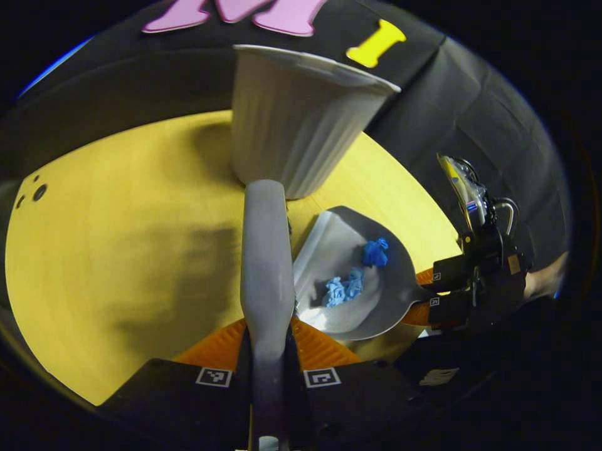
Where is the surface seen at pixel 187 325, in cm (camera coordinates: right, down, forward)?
(-11.7, 12.3, 16.4)

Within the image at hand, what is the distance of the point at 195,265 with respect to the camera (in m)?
0.203

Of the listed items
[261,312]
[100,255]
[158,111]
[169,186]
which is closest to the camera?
[261,312]

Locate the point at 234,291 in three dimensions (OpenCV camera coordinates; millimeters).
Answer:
(-72, 85, 204)

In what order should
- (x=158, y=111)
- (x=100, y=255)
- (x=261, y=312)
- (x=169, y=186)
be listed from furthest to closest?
(x=158, y=111)
(x=169, y=186)
(x=100, y=255)
(x=261, y=312)

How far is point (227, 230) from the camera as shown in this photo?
241 mm

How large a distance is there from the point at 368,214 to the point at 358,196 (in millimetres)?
46

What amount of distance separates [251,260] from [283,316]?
0.143ft

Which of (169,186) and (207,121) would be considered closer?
(169,186)

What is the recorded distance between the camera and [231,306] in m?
0.193

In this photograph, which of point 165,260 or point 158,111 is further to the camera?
point 158,111

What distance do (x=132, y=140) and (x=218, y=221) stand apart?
0.304m

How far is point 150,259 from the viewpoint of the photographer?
0.600 ft

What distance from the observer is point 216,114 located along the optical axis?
0.391 meters

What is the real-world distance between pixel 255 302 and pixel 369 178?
39.0 cm

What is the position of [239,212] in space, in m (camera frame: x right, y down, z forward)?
(-0.083, -0.021, 0.263)

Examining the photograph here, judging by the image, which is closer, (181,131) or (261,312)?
(261,312)

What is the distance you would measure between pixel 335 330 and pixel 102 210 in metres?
0.369

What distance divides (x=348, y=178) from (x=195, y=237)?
0.305 metres

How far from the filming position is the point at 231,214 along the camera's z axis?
255 mm

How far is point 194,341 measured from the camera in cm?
15.6

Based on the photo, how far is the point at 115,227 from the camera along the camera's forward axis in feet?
0.582

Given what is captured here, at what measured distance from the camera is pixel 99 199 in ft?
0.602
